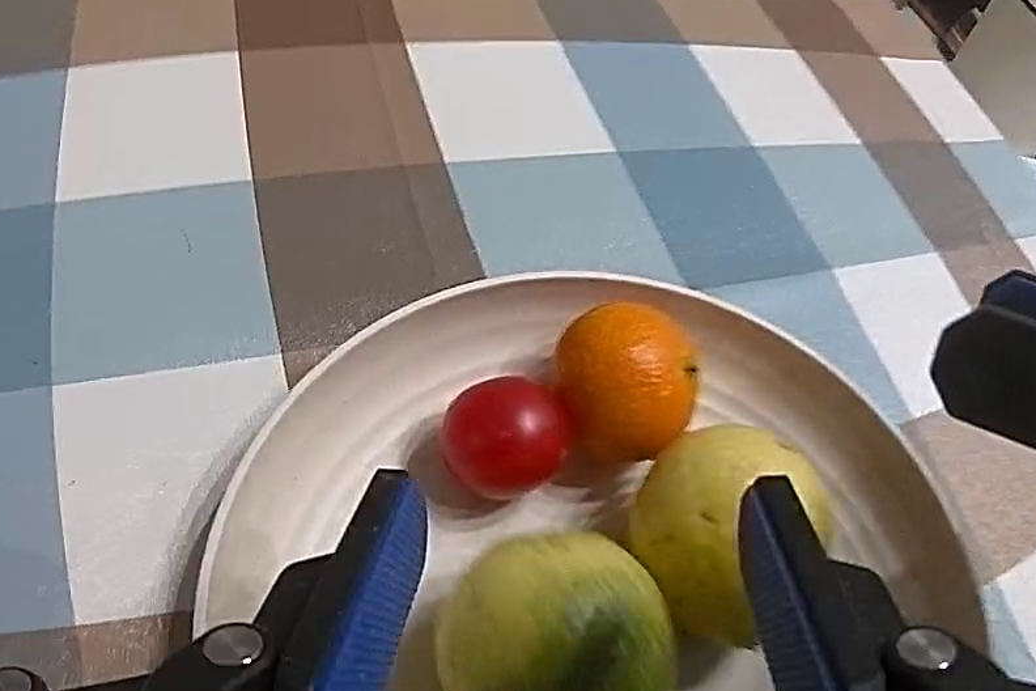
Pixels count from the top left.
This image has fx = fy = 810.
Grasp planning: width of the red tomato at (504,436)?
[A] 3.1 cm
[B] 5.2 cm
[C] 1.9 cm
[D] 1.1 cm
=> [A]
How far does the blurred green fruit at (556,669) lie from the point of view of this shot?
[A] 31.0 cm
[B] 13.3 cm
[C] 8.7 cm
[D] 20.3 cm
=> [B]
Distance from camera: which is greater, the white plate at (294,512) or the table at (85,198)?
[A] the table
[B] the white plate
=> [A]
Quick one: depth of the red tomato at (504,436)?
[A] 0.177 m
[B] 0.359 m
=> [A]
